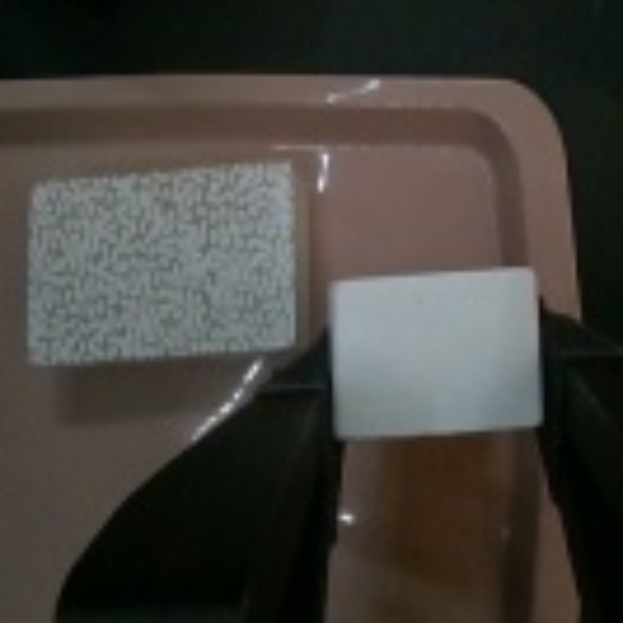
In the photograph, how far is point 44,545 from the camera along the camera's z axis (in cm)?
20.1

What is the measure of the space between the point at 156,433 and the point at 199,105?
6.3 cm

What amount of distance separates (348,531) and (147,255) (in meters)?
0.071

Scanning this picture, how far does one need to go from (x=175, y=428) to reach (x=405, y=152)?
7.8 centimetres

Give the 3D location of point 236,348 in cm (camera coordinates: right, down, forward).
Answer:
(-1.6, 0.6, 17.2)

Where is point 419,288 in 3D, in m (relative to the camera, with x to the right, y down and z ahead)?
(0.017, -0.003, 0.117)

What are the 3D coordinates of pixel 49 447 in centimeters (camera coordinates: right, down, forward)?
(-6.6, 2.6, 20.2)

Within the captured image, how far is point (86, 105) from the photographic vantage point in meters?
0.194

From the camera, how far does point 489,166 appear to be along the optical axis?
0.181 metres

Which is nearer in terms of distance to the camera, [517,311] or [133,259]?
[517,311]

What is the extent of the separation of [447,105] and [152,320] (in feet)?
0.262

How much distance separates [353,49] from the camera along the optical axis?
7.52 inches

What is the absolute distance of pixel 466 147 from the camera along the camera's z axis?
0.182 metres

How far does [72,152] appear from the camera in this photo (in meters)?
0.202

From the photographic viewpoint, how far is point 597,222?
0.179m

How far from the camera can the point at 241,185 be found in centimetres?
17.2

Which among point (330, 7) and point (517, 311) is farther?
point (330, 7)

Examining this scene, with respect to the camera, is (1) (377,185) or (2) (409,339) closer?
(2) (409,339)

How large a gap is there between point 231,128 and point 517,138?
0.073 meters

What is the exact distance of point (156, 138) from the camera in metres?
0.196

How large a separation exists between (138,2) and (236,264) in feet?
0.228
